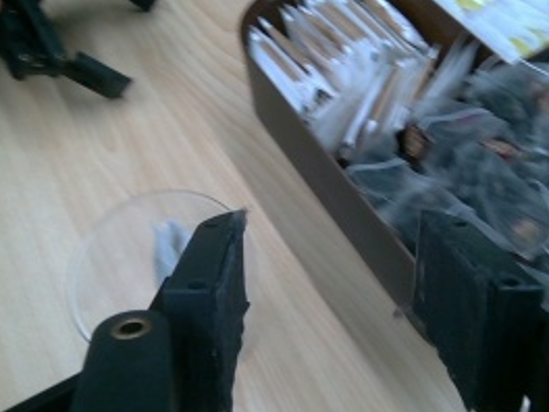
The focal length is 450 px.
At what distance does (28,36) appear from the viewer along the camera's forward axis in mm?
297

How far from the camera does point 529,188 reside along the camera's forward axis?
21.3 cm

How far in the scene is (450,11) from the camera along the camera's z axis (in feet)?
1.010

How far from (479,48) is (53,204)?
0.939 feet

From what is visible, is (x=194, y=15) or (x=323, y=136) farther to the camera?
(x=194, y=15)

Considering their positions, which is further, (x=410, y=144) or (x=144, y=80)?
(x=144, y=80)

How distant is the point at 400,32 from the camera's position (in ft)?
0.932

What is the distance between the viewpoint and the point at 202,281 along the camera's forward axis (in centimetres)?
7.5

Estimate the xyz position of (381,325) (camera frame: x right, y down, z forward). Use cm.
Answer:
(5.9, 6.6, 24.6)

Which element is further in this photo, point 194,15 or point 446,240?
point 194,15

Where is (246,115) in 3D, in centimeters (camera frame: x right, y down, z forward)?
(-1.9, -6.4, 32.4)

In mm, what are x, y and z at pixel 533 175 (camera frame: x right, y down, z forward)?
(128, -15, 218)

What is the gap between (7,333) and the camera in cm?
26.2

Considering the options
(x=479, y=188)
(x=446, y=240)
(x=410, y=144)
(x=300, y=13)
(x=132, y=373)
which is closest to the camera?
(x=132, y=373)

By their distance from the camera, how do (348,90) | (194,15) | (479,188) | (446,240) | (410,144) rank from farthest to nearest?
1. (194,15)
2. (348,90)
3. (410,144)
4. (479,188)
5. (446,240)

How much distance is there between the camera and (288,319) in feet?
0.827

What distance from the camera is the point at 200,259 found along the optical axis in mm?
83

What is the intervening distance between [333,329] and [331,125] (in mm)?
113

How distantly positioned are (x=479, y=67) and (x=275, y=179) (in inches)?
5.65

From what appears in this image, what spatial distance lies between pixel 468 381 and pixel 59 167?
30.5 centimetres

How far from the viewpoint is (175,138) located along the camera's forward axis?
1.046 feet

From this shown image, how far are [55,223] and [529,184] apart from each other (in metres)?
0.276

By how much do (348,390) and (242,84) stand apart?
0.730ft
